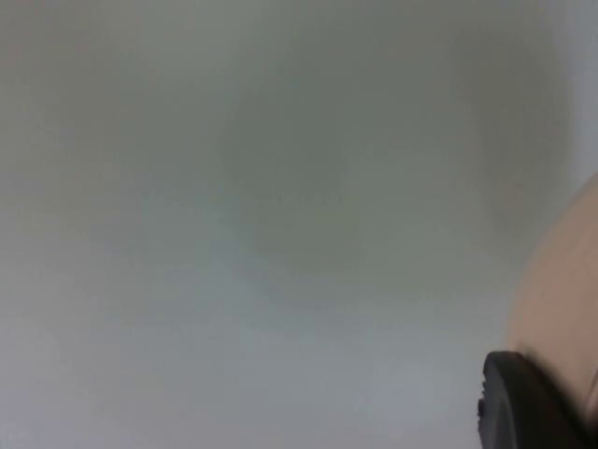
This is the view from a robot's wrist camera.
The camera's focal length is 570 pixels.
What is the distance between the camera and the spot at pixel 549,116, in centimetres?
24.1 centimetres
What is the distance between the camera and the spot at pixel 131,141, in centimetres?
20.9 centimetres
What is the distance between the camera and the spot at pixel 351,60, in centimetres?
22.0 centimetres
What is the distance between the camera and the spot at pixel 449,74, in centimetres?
22.9 centimetres
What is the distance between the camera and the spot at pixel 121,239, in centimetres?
21.5 centimetres
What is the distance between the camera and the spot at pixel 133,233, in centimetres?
21.5 centimetres
